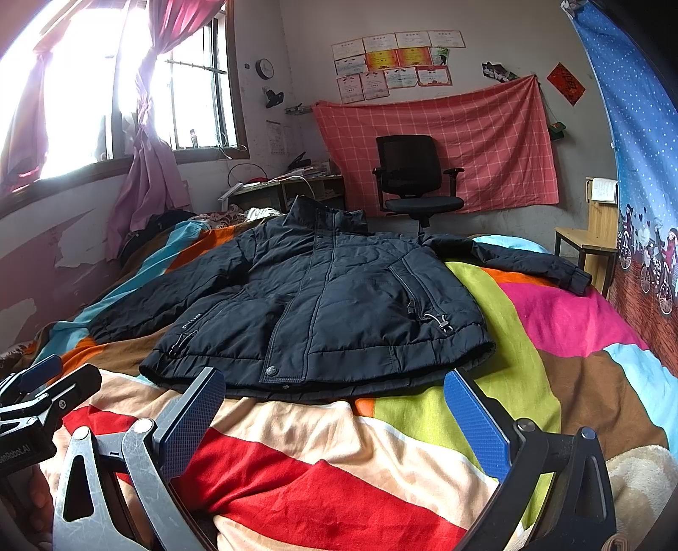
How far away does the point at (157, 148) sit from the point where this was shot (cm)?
Its depth is about 76.1 cm.
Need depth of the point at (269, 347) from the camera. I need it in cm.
Approximately 31.8 cm.
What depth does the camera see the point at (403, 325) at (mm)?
I'd say 307 mm.
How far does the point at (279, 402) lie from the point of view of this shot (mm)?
About 275 mm.
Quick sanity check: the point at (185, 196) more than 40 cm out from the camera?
Yep.
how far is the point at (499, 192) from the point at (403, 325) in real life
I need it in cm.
Approximately 195.6 cm.
